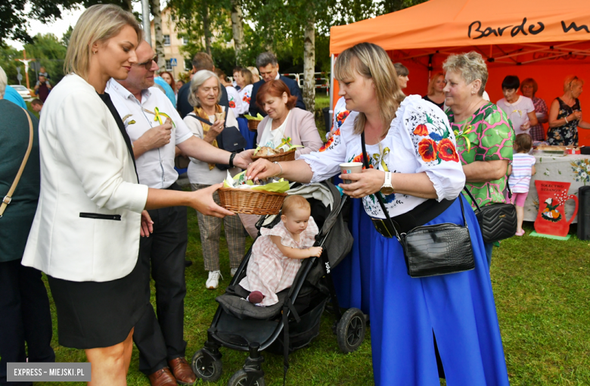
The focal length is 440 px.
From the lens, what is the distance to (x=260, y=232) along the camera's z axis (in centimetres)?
333

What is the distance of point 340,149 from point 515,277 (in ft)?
9.72

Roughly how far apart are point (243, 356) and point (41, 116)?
2.27 meters

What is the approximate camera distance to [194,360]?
2998 millimetres

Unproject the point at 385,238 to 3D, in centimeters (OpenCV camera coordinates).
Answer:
(49, 24, 238)

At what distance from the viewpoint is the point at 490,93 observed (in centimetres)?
949

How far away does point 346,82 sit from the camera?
7.36 ft

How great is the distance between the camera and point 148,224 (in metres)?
2.52

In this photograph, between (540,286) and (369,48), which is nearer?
(369,48)

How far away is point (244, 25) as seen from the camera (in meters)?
27.2

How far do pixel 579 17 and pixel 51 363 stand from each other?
20.7ft

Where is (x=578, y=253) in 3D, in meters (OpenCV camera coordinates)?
(3.30, 0.71, 5.13)

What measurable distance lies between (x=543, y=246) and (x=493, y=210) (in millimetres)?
3350

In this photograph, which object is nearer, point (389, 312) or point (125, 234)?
point (125, 234)

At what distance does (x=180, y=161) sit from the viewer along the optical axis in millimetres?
4086

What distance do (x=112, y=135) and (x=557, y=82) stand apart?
910cm

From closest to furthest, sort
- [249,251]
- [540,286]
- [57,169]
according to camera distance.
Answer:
1. [57,169]
2. [249,251]
3. [540,286]

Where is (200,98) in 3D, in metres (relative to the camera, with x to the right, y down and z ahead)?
(-0.95, -0.94, 4.41)

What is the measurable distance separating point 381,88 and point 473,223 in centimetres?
90

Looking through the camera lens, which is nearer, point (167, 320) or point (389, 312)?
point (389, 312)

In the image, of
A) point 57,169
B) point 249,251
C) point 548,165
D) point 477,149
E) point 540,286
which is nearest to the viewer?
point 57,169

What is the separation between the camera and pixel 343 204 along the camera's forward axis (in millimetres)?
3127

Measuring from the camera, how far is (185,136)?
3.06m
